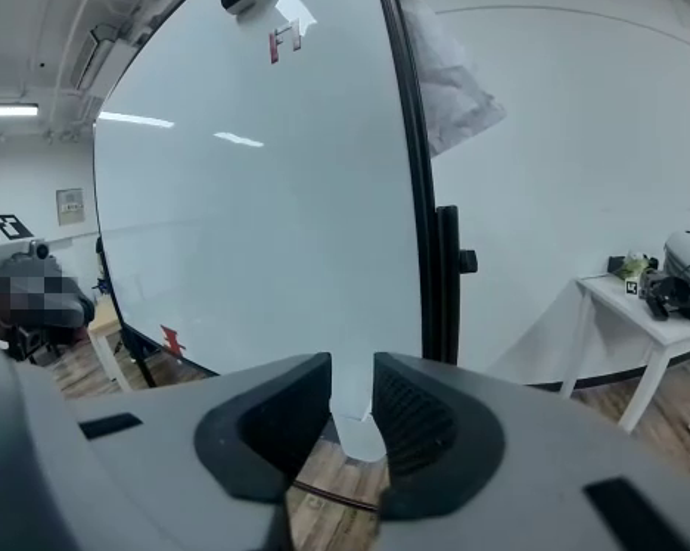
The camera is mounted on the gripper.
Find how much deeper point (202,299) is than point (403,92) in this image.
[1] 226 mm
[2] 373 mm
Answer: 1
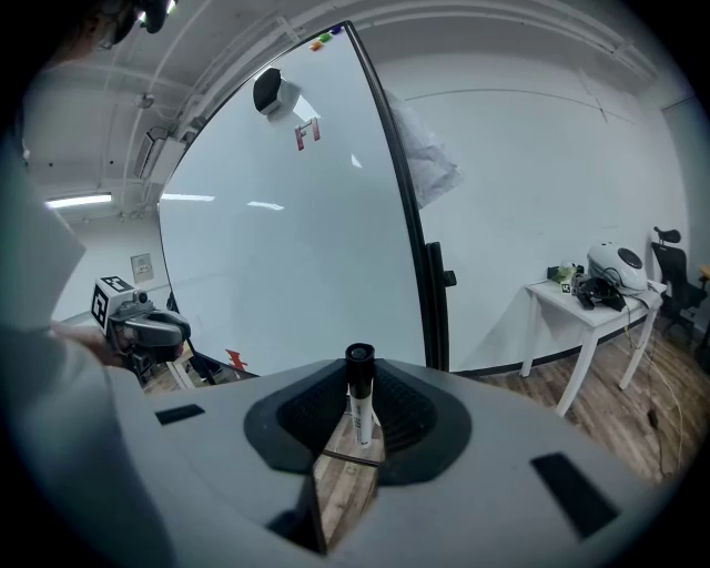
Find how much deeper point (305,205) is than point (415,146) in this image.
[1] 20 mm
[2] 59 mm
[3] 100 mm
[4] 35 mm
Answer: 2
